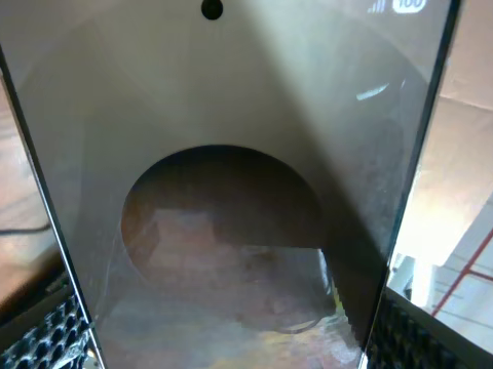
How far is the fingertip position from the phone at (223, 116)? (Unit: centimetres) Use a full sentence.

Measured from the fingertips, the phone at (223, 116) is 5.7 cm away.

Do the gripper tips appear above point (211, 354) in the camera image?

Yes.

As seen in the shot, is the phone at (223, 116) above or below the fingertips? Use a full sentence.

In the shot, the phone at (223, 116) is above the fingertips.

